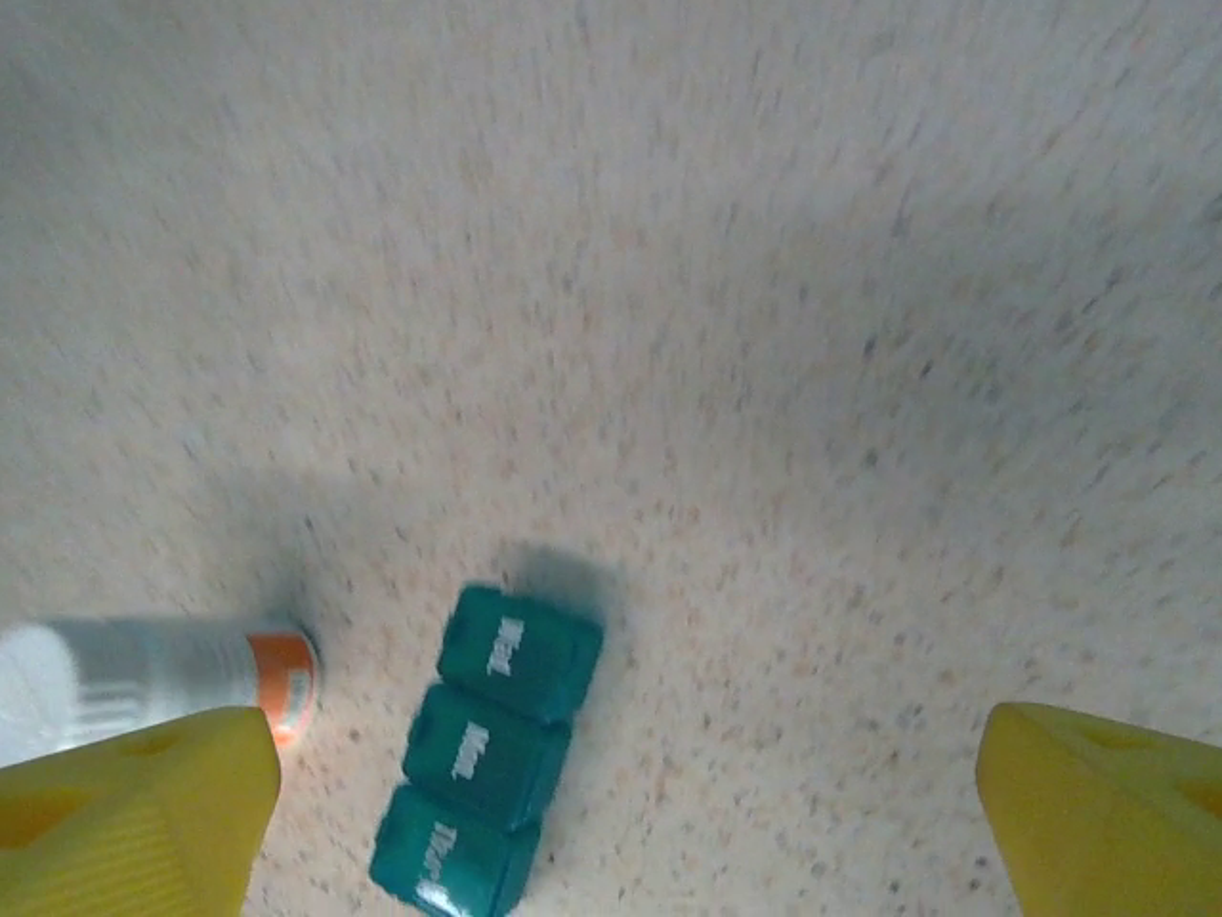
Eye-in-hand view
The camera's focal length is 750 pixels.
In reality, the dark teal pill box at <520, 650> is 3 centimetres wide.
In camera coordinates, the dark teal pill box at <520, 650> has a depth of 20 centimetres.
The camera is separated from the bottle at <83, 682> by 18 centimetres.
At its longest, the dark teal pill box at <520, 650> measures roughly 4 centimetres.
